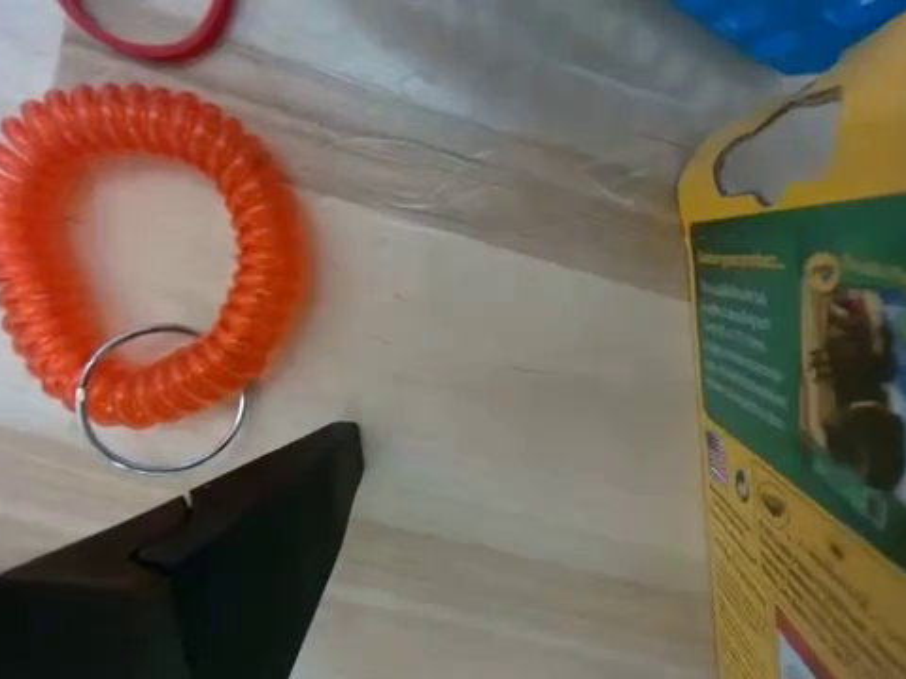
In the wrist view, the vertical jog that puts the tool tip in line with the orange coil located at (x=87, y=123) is five centimetres up.
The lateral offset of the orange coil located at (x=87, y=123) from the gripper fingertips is eight centimetres left.
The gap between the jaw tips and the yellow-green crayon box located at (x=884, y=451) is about six centimetres.
